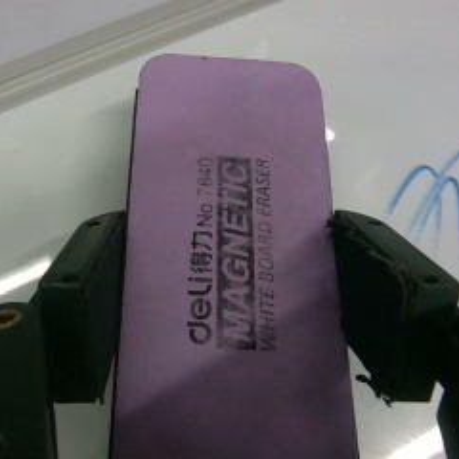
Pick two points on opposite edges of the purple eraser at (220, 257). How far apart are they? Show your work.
True size: about 4.4 cm
Edges: (127, 257), (333, 257)
Size in pixels = 333 - 127 = 206 px
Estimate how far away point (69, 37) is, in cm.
15.9
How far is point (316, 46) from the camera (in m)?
0.155
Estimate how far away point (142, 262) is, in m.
0.087
